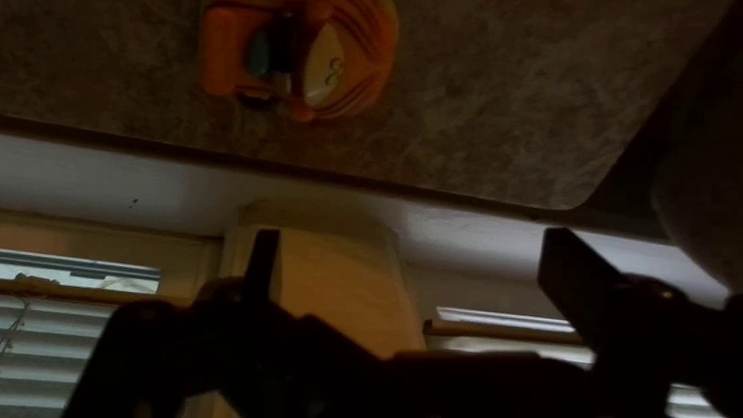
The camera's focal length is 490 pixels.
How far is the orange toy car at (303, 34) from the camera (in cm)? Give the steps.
Real span ≈ 11.0 cm
Endpoints: (201, 23), (396, 45)
Apparent span = √((396 - 201)² + (45 - 23)²) = 196 px
Depth = focal length × real span / apparent span = 490 × 11.0 / 196 = 27.5 cm
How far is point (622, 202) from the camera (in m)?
0.47
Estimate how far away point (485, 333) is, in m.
0.51
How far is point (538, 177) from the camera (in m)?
0.41
